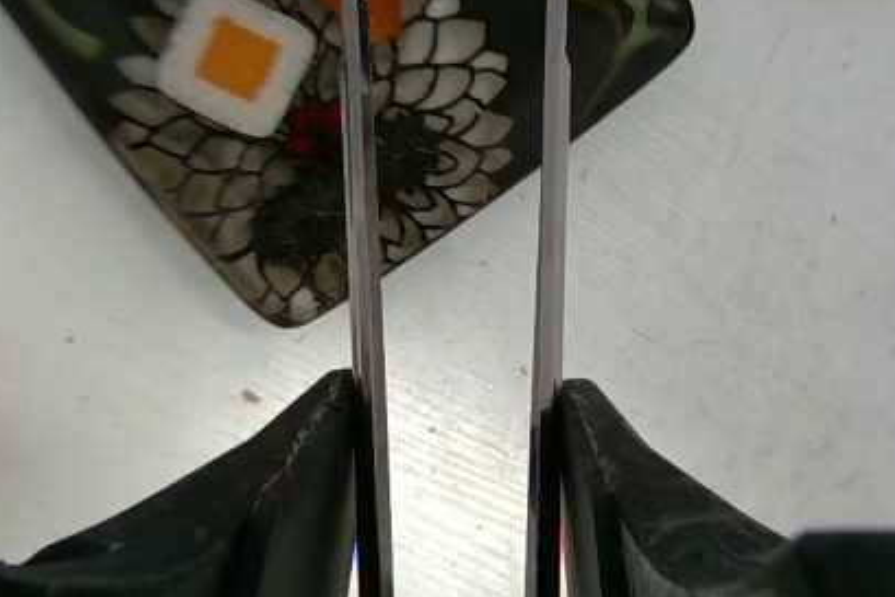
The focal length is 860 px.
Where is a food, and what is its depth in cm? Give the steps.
Pixel: (235, 62)
Edge pixels: (173, 31), (294, 91)
Span in the image = sqrt((294 - 173)^2 + (91 - 31)^2) = 135 px
Real span: about 4.1 cm
Depth = focal length * real span / span in the image = 860 * 4.1 / 135 = 26.1 cm
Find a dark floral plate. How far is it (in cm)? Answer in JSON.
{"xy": [254, 202], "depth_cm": 30.0}
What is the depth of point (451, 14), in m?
0.31
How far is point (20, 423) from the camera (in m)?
0.31
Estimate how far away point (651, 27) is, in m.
0.31
